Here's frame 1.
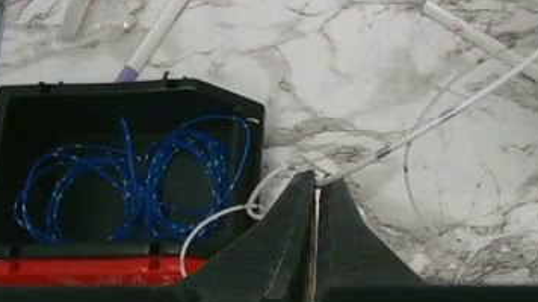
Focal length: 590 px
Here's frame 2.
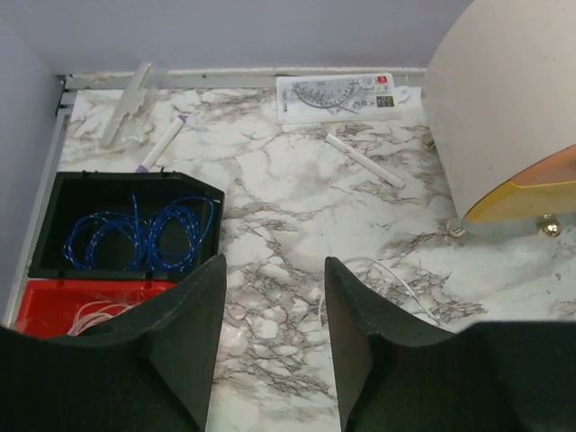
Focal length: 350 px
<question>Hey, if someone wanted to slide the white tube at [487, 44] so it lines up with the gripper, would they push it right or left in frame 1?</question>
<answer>left</answer>
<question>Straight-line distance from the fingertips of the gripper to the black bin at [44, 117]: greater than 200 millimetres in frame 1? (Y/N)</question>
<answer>Y.</answer>
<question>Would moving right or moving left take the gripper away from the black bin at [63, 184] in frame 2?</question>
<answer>right</answer>
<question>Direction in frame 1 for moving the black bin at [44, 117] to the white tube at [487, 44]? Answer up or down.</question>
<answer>up</answer>
